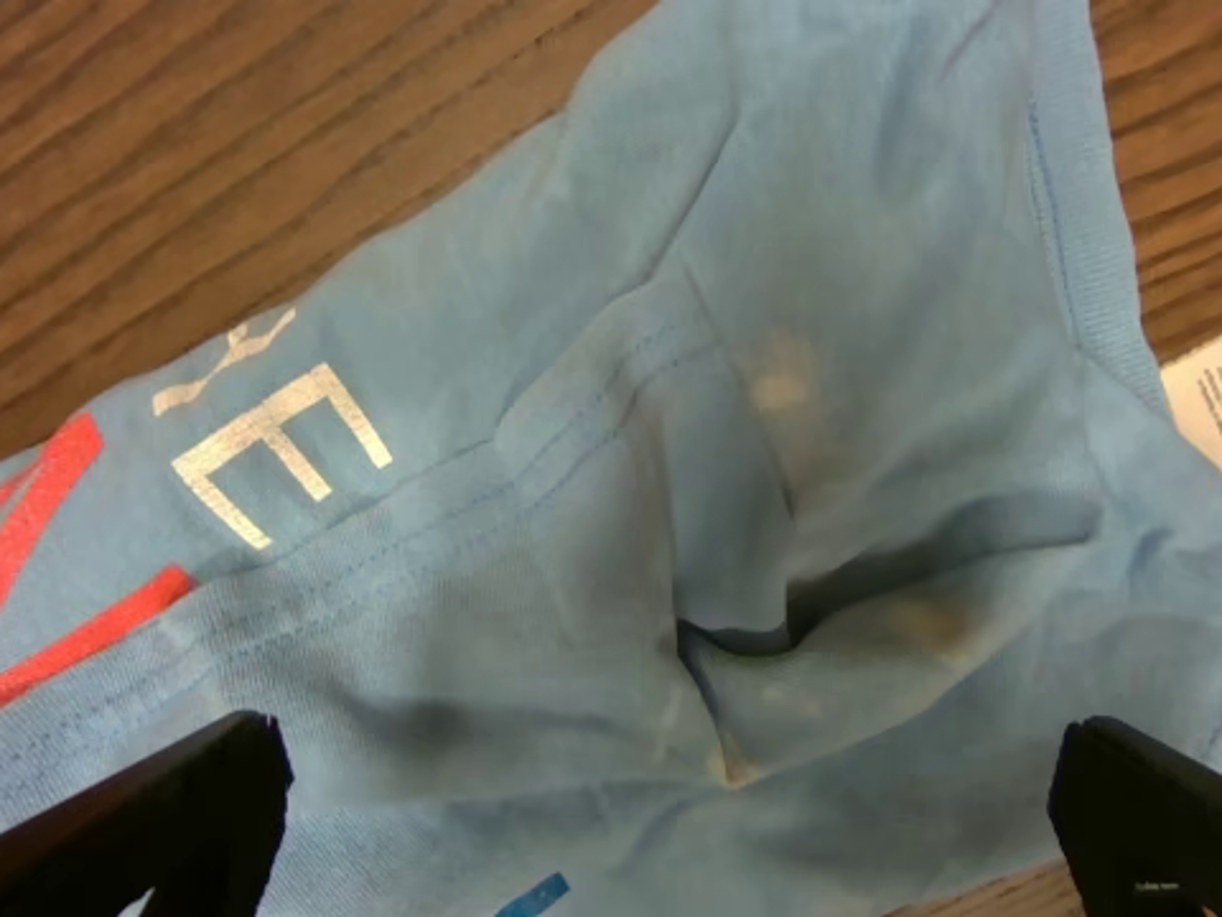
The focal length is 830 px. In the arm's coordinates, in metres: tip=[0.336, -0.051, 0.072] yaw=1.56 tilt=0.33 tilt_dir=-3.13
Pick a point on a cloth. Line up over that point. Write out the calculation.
Cloth: pixel (673, 520)
Spot straight below the gripper: (672, 607)
Gap right in the image ≈ 0.000 m
Gap up in the image ≈ 0.017 m
Image right, in the arm's axes = (cos(yaw), sin(yaw)) = (cos(1.56), sin(1.56)) = (0.011, 1.000)
Image up, in the arm's axes = (-sin(yaw), cos(yaw)) = (-1.000, 0.011)
Move = gap right · image right + gap up · image up = 0.000 · (0.011, 1.000) + 0.017 · (-1.000, 0.011) = (-0.017, 0.000) m
Goal = tip + move = (0.336, -0.051) + (-0.017, 0.000) = (0.319, -0.051) m
Distance to move = √((-0.017)² + 0.000²) = 0.017 m
Lined up to begin with (within 0.02 m)? 0.017 < 0.02, so yes
